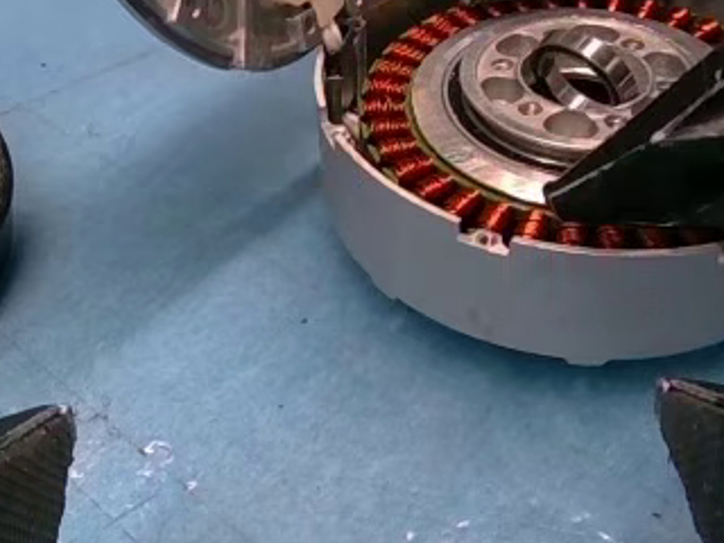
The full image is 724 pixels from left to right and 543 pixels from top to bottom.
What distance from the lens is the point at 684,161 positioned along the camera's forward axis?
0.13 m

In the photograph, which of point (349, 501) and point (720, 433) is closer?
point (720, 433)

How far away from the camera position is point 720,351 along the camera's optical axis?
16.2 centimetres

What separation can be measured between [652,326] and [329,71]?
75 millimetres

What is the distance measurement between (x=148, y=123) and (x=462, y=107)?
0.255 feet

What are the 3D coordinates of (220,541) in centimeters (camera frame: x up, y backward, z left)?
(-4.3, -13.7, 2.2)

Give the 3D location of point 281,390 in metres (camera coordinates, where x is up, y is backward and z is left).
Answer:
(-0.021, -0.155, 0.014)

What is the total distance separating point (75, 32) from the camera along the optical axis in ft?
0.74

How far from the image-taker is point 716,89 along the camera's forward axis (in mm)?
122

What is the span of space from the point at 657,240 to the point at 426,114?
4.7 centimetres

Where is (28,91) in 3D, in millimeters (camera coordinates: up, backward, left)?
(43, -209, 80)

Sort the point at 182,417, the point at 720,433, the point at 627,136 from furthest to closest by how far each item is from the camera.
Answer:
the point at 182,417, the point at 627,136, the point at 720,433

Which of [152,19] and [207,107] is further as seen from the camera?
[207,107]

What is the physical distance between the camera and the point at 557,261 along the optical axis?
0.14 meters

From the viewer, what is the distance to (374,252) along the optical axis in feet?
0.51

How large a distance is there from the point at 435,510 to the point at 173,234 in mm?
77

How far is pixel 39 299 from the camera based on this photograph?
0.17m

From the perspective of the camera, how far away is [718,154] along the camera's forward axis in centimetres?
12.1

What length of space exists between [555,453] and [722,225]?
45 mm

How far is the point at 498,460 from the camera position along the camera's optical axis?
14.8 centimetres

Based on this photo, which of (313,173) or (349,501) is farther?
(313,173)

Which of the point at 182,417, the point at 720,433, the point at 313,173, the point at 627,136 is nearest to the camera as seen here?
the point at 720,433

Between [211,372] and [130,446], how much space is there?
0.065ft
